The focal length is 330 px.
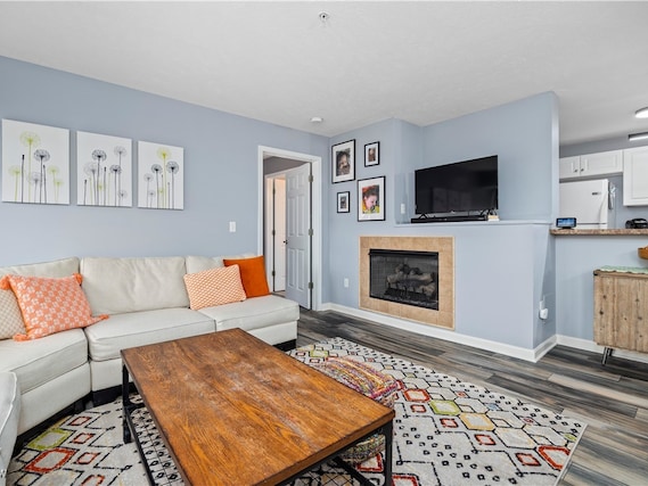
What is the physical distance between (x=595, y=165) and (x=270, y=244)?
5.08 m

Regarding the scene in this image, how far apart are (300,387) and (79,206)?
8.57 ft

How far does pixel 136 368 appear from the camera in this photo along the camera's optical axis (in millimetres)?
1525

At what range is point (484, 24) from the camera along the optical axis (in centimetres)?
223

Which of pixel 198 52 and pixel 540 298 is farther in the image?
pixel 540 298

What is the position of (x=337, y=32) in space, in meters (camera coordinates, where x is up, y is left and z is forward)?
(1.43, -0.09, 2.27)

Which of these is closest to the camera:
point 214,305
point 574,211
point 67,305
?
point 67,305

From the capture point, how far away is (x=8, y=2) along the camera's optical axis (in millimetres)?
1875

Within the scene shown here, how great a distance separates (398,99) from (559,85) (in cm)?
144

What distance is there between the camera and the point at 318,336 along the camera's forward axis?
356 cm

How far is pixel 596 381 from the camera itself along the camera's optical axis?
258 cm

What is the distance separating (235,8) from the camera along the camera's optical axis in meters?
1.98

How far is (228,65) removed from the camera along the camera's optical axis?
105 inches

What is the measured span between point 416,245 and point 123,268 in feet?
9.68

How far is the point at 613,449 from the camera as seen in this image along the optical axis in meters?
1.77

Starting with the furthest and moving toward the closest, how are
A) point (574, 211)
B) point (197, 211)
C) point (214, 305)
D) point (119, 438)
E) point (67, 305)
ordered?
1. point (574, 211)
2. point (197, 211)
3. point (214, 305)
4. point (67, 305)
5. point (119, 438)

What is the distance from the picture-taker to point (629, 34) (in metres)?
2.39

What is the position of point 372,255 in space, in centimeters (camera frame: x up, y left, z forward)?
(-16, -61, 424)

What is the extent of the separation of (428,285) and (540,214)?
1286 millimetres

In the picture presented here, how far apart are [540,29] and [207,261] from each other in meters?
3.18

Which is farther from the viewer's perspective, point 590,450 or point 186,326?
point 186,326

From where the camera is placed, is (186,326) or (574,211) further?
(574,211)

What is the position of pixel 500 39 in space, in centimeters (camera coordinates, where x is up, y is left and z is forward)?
(144, -124, 240)
